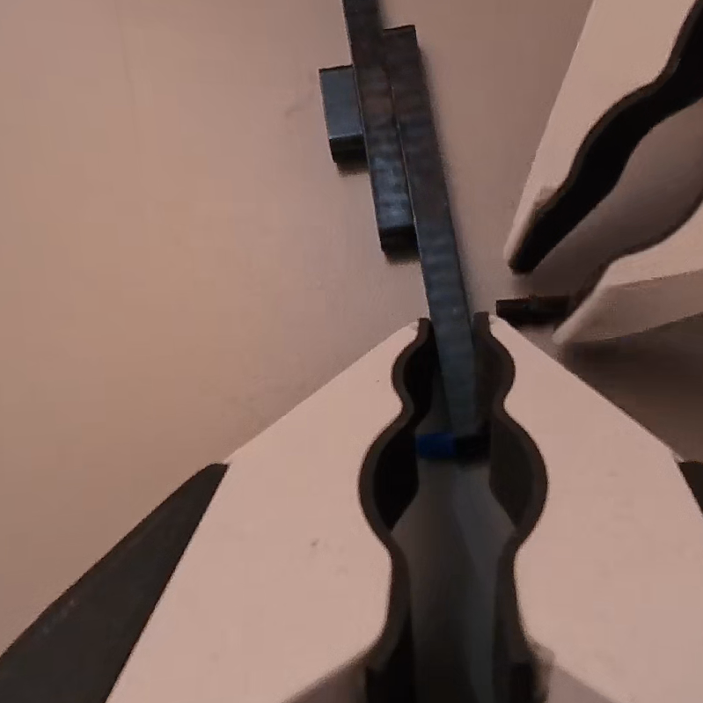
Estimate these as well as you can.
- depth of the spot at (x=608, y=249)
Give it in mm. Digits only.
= 154
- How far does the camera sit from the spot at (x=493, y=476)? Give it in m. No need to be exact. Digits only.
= 0.11
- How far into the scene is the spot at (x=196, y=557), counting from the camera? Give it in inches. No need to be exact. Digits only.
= 3
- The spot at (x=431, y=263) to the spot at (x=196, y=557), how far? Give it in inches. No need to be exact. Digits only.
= 3
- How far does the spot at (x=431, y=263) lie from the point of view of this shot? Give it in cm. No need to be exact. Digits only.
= 15
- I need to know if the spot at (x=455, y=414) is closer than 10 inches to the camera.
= Yes
